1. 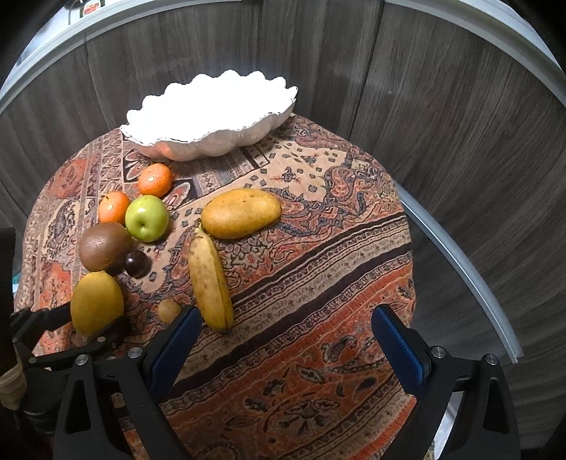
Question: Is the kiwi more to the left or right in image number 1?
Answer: left

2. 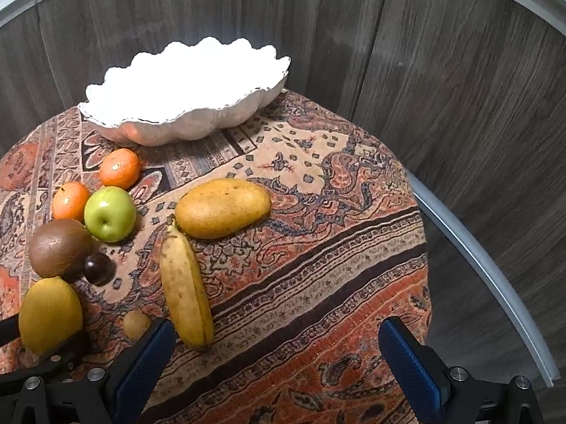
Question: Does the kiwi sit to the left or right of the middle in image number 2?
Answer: left

